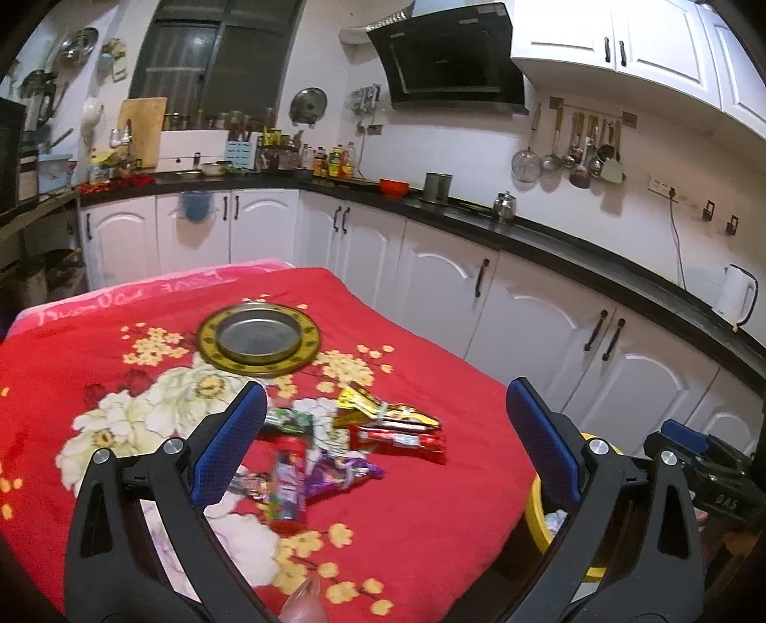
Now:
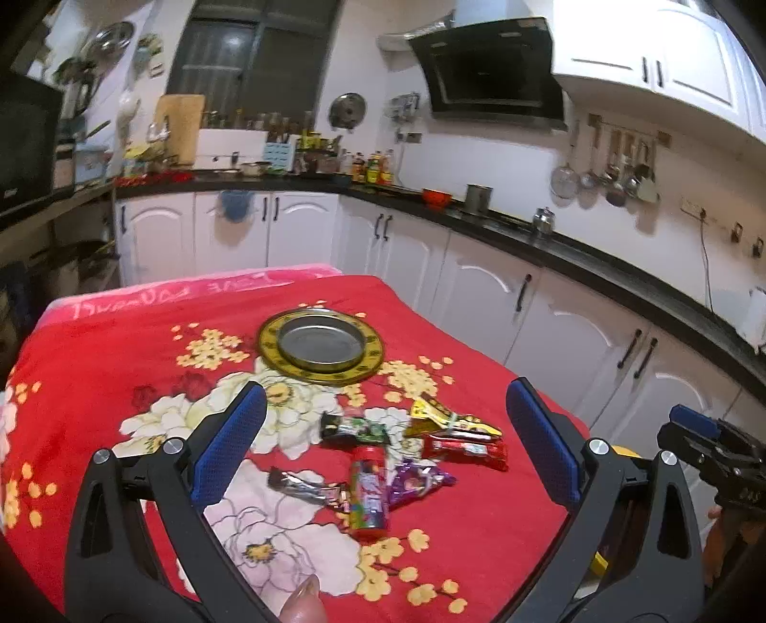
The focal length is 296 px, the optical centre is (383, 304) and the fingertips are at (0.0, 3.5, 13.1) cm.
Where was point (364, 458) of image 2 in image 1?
[283, 449]
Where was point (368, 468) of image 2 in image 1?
[285, 459]
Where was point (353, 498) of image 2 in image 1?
[271, 489]
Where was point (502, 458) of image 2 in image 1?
[439, 450]
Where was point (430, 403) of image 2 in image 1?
[360, 392]
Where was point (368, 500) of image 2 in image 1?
[283, 490]
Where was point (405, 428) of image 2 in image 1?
[333, 419]
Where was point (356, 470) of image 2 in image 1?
[275, 461]
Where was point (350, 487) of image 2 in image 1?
[270, 478]
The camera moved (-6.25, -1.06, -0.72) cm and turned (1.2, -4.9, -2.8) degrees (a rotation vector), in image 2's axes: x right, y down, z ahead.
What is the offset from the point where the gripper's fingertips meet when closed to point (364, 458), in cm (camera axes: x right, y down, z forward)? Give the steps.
Same point in image 1: (283, 449)
Lens distortion: too large to triangulate
Depth ≈ 25.8 cm
Right of the camera ≈ -1.8 cm
Down from the camera ≈ 14.9 cm
Offset = (right, down, depth) - fingertips = (-1.8, 14.9, 25.8) - (0.0, 3.5, 13.1) = (-1.8, 11.4, 12.7) cm
Between the fingers? no
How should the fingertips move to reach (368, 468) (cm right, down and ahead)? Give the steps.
Same point in image 1: (285, 459)
Lens distortion: too large to triangulate
Depth ≈ 24.6 cm
Right of the camera ≈ -1.4 cm
Down from the camera ≈ 15.4 cm
Offset = (right, down, depth) - fingertips = (-1.4, 15.4, 24.6) - (0.0, 3.5, 13.1) = (-1.4, 11.9, 11.5) cm
Between the fingers? no
